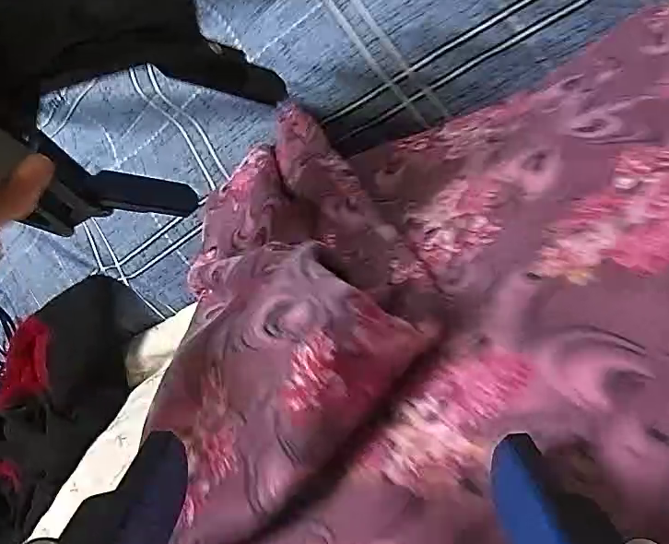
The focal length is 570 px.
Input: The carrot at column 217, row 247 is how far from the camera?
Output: I don't see any carrot in this image.
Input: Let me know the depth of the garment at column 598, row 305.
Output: Approximately 152 mm.
